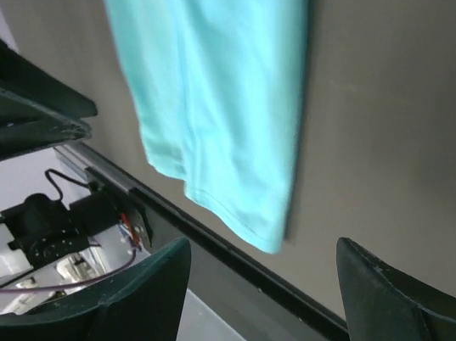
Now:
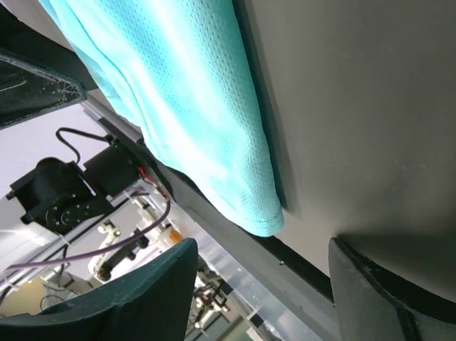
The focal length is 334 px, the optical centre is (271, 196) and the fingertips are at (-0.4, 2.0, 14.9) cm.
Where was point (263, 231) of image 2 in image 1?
[270, 248]
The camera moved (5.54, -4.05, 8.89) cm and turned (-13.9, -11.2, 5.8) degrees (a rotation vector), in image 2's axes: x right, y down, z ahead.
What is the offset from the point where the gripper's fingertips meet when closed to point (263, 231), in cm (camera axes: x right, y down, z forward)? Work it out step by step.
In image 1: (270, 248)
Lens distortion: small
Without the rotation = (270, 248) rotated by (13.9, 11.2, -5.8) degrees = (337, 163)
Shift in x = 337 - 263 = 74 px
Pixels from centre = 337 - 271 = 66 px
Depth = (focal length * move right - pixels from centre * move ahead) / shift = (334 * 5.54 - 66 * 8.89) / 74 = (1850.36 - 586.74) / 74 = 1263.62 / 74 = 17.1 cm
Right of the camera = (x - centre x) * depth / focal length = (263 - 271) * 17.1 / 334 = -0.4 cm
Down from the camera = (y - centre y) * depth / focal length = (231 - 196) * 17.1 / 334 = 1.8 cm
Offset = (right, down, depth) - fingertips = (-0.4, 1.8, 17.1) - (-0.4, 2.0, 14.9) = (0.0, -0.2, 2.2) cm
Is that point where the fingertips would close? maybe
